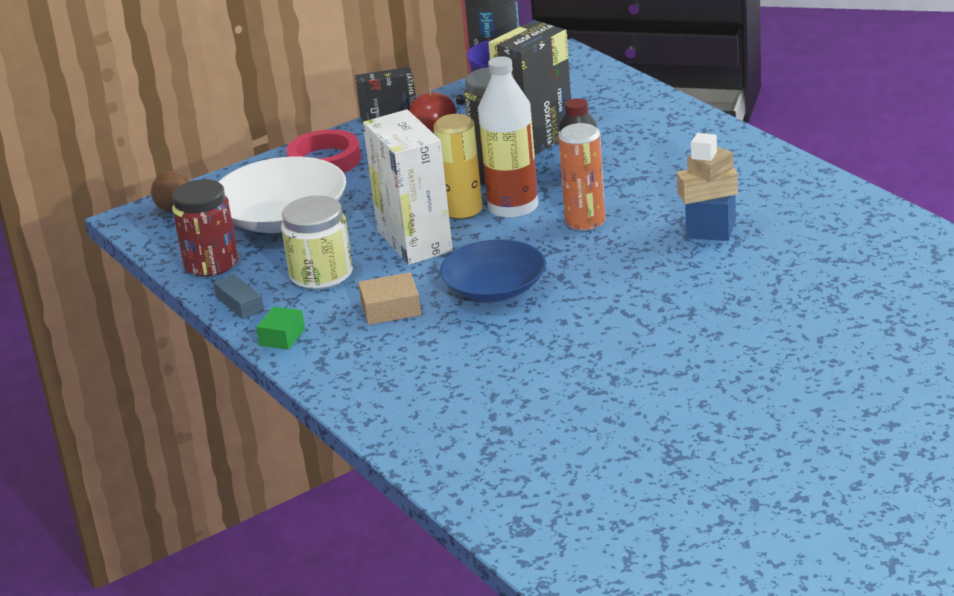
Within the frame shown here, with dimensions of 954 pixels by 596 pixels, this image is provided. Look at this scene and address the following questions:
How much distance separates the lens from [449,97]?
2.781m

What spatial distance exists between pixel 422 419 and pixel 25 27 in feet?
3.494

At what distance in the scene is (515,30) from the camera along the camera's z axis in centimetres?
269.7

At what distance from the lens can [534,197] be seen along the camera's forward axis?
8.461ft

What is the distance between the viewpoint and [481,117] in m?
2.521

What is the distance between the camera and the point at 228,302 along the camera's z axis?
7.985 ft

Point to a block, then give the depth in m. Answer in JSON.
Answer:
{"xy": [238, 296], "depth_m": 2.416}

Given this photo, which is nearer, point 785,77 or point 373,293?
point 373,293

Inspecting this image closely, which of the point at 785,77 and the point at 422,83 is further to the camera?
the point at 785,77

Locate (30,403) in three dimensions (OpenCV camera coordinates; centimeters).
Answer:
(-89.3, 21.1, 389.4)

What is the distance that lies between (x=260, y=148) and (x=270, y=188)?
54.2 centimetres

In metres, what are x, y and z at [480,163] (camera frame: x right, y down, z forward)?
(0.005, -0.182, 2.637)

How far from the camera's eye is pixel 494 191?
2.565 m

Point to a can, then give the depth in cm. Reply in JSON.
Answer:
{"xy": [460, 165], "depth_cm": 253.5}

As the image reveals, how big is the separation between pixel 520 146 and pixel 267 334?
432 mm

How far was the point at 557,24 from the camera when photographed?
15.782ft

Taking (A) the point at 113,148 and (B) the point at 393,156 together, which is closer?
(B) the point at 393,156

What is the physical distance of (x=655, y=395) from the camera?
7.201ft

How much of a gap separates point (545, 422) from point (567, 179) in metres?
0.437
